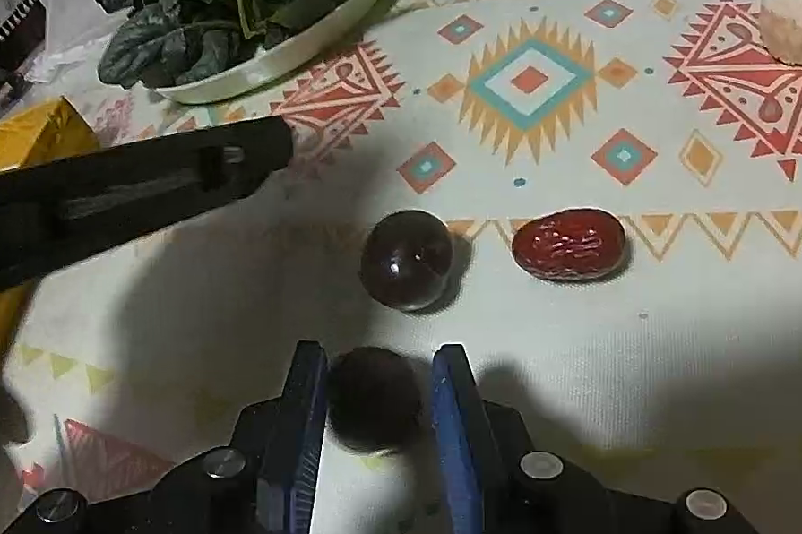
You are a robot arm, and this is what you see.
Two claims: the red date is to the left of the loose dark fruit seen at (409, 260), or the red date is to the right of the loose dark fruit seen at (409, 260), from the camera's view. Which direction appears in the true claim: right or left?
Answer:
right
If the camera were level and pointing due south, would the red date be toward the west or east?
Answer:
west
